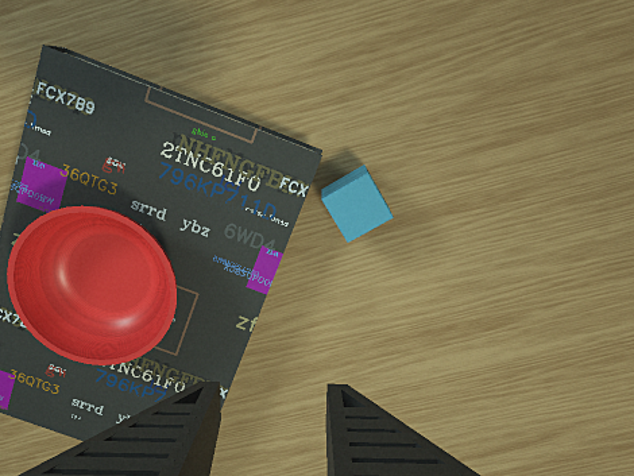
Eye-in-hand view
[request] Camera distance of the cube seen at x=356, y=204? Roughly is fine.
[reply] about 259 millimetres
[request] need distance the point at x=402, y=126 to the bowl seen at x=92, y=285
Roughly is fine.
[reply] about 178 millimetres
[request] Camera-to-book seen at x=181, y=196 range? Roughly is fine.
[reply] about 265 millimetres
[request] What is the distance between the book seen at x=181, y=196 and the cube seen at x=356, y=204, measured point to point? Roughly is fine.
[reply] about 86 millimetres
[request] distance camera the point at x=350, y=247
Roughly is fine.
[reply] about 292 millimetres
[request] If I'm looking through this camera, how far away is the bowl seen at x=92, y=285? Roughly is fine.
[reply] about 275 millimetres
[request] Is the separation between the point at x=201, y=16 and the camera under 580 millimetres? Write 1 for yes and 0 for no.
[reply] 1
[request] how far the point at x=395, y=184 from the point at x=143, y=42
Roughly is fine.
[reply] about 145 millimetres
